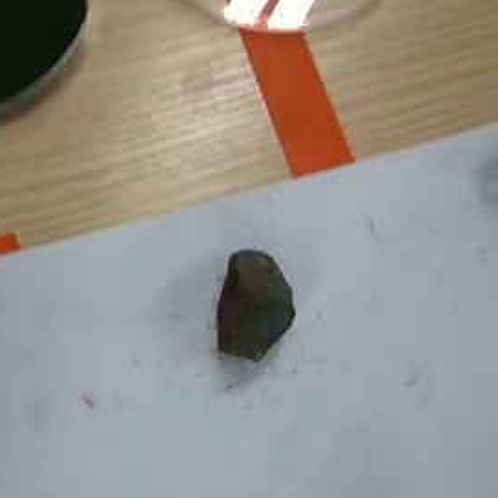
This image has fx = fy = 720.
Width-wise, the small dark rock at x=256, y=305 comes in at 22 millimeters.
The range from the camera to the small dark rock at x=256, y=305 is 179 millimeters.
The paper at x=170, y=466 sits 185 millimeters from the camera.
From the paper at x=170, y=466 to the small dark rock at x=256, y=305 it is 48 millimeters.
